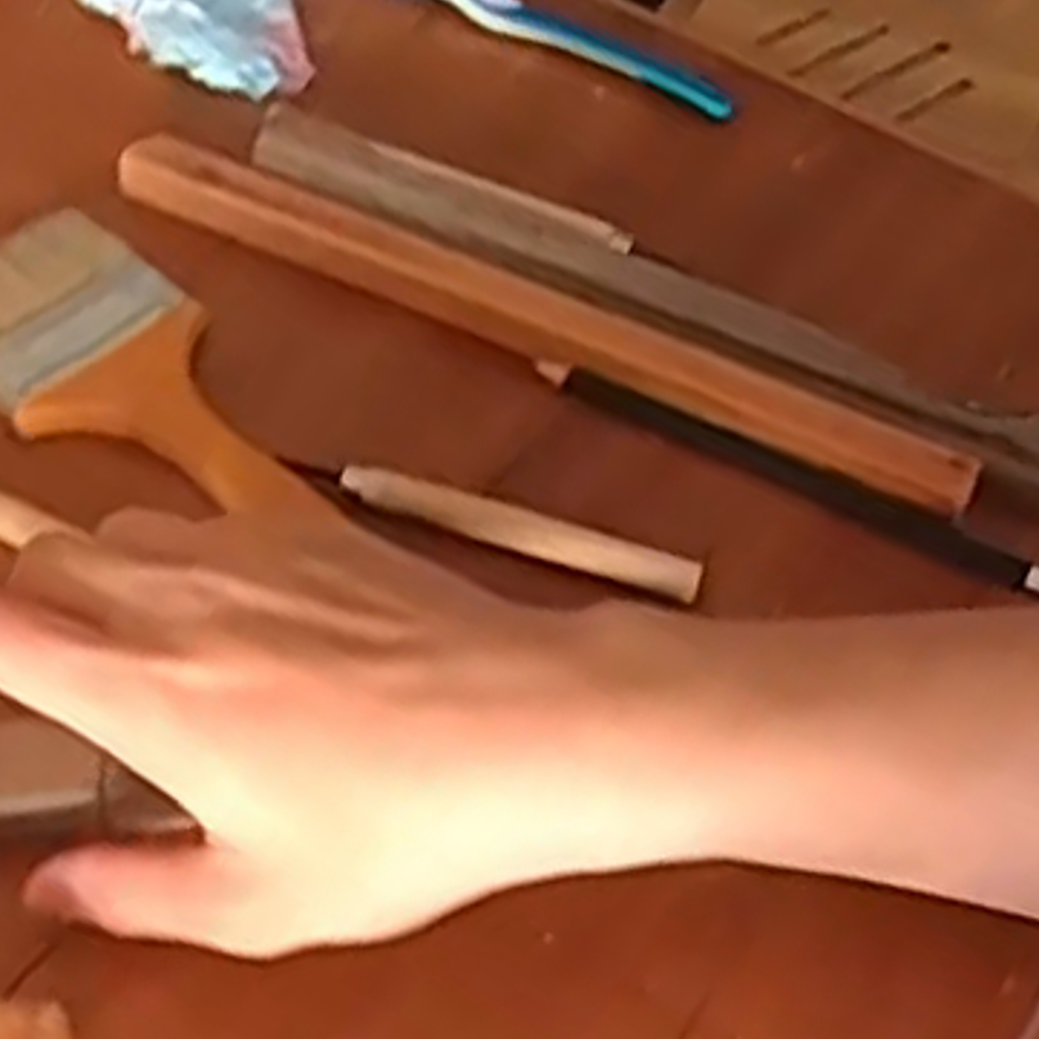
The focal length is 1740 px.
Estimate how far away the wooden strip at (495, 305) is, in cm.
54.4
